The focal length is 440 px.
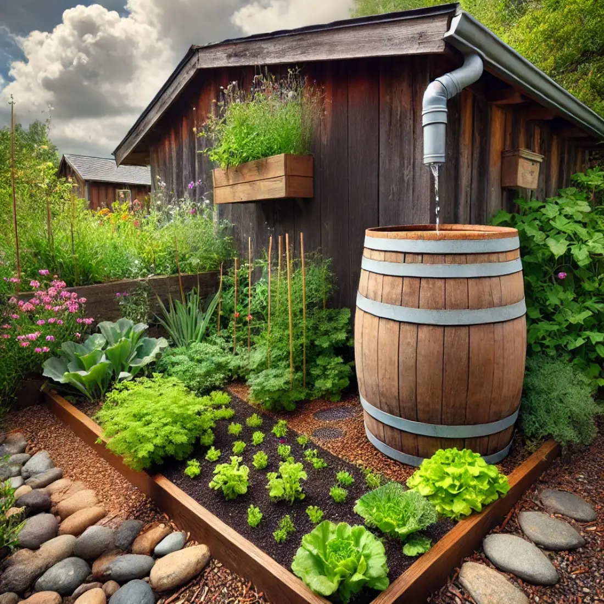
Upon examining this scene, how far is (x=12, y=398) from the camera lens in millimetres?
3477

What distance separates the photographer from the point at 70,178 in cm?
700

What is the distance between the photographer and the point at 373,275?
2336mm

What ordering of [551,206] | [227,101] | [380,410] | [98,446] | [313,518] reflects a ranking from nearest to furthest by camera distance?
[313,518], [380,410], [98,446], [551,206], [227,101]

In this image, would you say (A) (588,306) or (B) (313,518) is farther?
(A) (588,306)

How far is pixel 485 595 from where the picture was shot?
1707mm

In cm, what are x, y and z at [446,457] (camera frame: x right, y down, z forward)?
(68, 73, 210)

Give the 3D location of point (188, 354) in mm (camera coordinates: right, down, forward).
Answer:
(-932, 431, 3656)

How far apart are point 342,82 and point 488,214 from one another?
5.18ft

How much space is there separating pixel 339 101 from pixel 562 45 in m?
6.96

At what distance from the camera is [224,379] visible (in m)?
3.53

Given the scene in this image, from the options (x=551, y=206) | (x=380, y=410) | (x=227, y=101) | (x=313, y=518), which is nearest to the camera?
(x=313, y=518)

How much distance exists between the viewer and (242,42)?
3.73 meters

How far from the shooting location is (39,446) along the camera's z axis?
303cm

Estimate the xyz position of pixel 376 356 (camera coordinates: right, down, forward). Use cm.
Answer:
(39, 29, 232)

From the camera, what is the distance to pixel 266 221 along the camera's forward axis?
4.36 meters

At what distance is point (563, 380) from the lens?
277cm

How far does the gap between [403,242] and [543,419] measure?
4.66 ft

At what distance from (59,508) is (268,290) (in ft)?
6.04

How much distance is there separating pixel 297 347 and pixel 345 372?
1.29ft

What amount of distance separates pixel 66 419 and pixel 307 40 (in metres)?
3.27

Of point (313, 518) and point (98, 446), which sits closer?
point (313, 518)

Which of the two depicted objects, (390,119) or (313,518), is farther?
(390,119)
